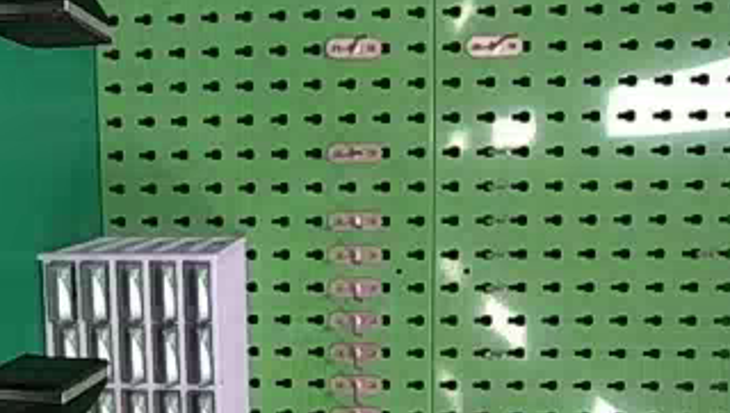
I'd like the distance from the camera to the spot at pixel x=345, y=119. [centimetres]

~74.7 cm

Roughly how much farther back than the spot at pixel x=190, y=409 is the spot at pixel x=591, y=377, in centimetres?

~16.4 cm

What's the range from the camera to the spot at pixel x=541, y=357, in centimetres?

~75.1 cm

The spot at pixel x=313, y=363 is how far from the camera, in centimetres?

~74.8 cm

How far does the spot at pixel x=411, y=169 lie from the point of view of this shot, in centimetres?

~72.3 cm

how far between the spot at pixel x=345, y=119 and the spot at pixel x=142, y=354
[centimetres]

~42.7 cm

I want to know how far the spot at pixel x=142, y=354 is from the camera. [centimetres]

~58.5 cm

